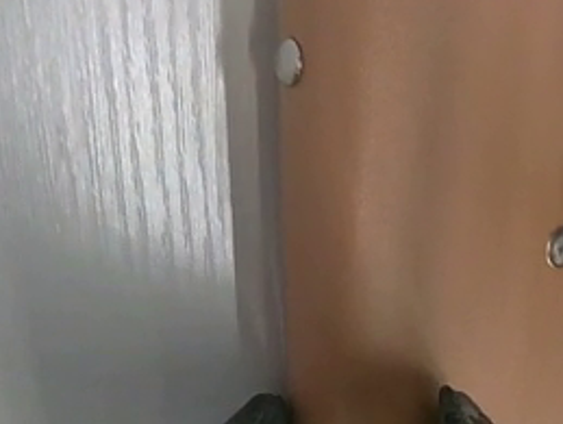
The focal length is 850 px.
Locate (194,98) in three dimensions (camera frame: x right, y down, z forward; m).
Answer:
(-0.013, -0.017, 0.134)

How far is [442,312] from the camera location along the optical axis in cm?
14.5

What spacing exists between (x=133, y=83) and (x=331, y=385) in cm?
5.7

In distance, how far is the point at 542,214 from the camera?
0.154 metres

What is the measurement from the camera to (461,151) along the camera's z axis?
0.458 feet

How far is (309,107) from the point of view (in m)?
0.130

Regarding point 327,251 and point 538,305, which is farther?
point 538,305

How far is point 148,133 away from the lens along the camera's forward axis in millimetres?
131

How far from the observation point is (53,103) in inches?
4.88

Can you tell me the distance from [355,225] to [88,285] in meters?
0.042

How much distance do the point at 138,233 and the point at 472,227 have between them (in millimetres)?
56

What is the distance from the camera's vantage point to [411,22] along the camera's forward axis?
130 mm

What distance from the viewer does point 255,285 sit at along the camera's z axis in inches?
5.72

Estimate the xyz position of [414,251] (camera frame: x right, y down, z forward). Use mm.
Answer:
(22, 7, 139)

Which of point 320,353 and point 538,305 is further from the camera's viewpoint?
point 538,305

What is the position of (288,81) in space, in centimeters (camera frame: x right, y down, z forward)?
(0.1, -1.9, 13.1)

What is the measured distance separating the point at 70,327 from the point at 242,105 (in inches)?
1.72

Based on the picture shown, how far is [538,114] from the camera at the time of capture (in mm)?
148

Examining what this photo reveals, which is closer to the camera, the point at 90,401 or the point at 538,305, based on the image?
the point at 90,401

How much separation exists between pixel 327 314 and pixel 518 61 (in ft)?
0.174

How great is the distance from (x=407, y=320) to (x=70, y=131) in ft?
0.201
